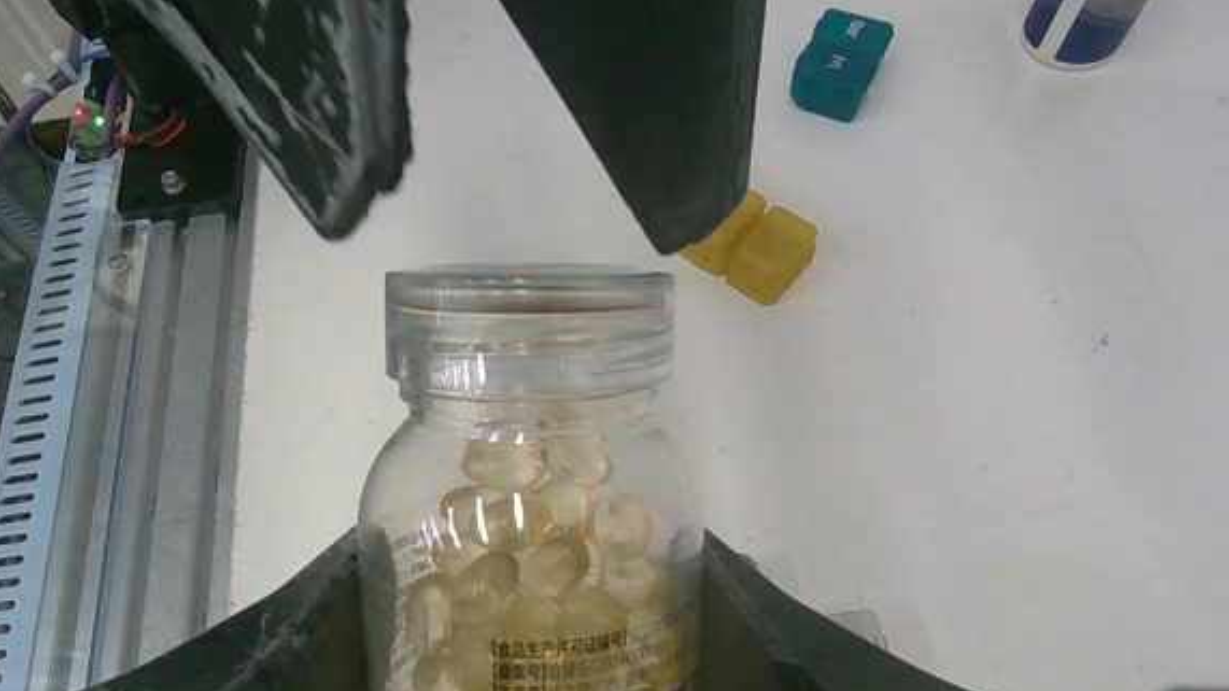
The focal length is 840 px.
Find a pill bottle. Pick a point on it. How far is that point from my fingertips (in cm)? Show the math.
Where the fingertips would meet: at (535, 546), depth ~ 14.9 cm
Pill bottle: at (532, 526), depth ~ 10.2 cm
Ahead = object depth - fingertip depth = 10.2 - 14.9 = -4.7 cm
Right of the fingertips ~ 0.0 cm
Down from the fingertips ~ -0.8 cm
Straight-line distance = sqrt(ahead**2 + right**2 + down**2) = sqrt((-4.7)**2 + 0.0**2 + (-0.8)**2) = 4.8 cm
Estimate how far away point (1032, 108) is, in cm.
44.9
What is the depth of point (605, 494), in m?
0.104
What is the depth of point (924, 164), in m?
0.439
